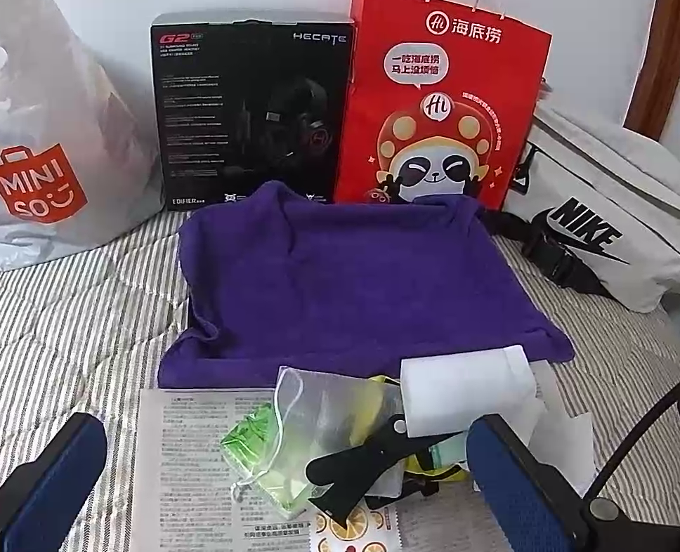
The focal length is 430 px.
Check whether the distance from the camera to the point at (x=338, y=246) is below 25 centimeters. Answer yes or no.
No
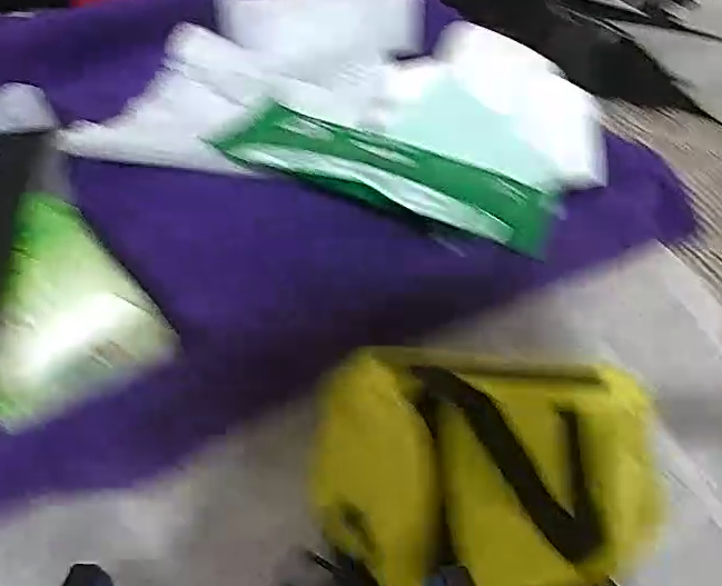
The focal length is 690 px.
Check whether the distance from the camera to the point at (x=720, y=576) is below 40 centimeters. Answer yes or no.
Yes
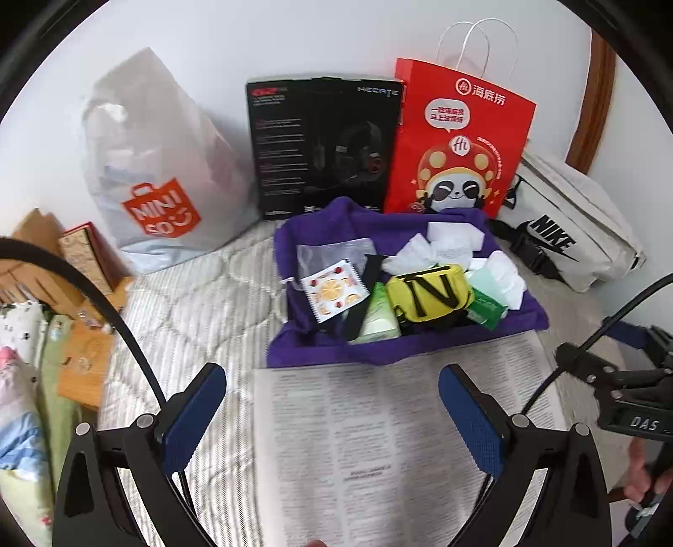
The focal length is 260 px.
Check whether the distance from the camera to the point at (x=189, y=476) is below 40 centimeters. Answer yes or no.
Yes
